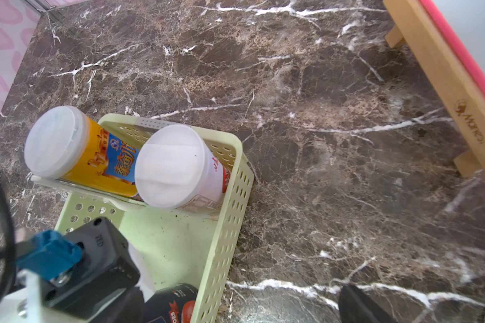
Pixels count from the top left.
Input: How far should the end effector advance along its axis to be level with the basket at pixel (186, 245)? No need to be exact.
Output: roughly 15 centimetres
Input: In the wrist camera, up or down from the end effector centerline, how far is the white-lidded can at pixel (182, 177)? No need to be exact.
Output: up by 2 centimetres
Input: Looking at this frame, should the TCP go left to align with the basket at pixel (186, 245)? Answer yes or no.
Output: yes
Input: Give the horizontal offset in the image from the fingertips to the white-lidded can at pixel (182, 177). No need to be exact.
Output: left by 4 centimetres
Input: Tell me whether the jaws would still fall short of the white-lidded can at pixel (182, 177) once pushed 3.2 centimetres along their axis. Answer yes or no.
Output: yes
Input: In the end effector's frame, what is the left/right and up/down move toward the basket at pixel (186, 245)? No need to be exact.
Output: left by 7 centimetres, down by 11 centimetres
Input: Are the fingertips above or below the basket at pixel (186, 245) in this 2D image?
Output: below
